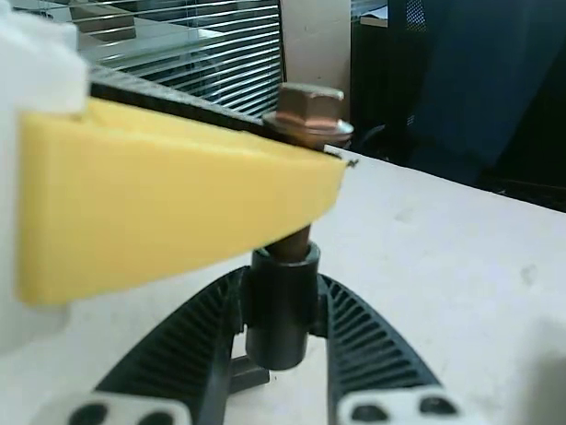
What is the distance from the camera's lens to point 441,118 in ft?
1.483

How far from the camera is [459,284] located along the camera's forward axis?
0.305 m

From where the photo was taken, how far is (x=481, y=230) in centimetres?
36.3

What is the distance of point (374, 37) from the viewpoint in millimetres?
1406

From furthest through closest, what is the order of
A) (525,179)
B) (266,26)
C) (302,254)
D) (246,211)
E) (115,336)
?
(266,26)
(525,179)
(115,336)
(302,254)
(246,211)

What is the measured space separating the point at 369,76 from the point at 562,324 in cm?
130.9

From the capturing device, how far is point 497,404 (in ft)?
0.747

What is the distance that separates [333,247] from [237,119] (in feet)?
0.832

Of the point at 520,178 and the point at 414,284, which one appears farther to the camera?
the point at 520,178

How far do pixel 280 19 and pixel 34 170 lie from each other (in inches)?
42.21

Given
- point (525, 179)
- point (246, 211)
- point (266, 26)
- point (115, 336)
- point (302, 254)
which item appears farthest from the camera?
point (266, 26)

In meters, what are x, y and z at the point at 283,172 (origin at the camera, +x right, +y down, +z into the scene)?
(0.000, -0.007, 0.073)

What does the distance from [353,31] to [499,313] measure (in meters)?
1.255

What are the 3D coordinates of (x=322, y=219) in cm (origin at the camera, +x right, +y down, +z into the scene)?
(3.6, 0.7, 37.2)

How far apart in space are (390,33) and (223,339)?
55.1cm

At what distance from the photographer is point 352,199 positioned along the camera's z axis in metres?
0.403

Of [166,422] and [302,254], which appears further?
[302,254]

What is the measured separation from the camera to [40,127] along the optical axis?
1.70 inches

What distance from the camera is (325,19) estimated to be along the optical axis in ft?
3.831

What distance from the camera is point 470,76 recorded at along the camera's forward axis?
42.5cm

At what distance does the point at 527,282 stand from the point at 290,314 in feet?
0.874

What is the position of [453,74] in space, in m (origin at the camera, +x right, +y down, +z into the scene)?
(0.180, -0.146, 0.435)

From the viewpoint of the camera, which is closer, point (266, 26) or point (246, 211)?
point (246, 211)
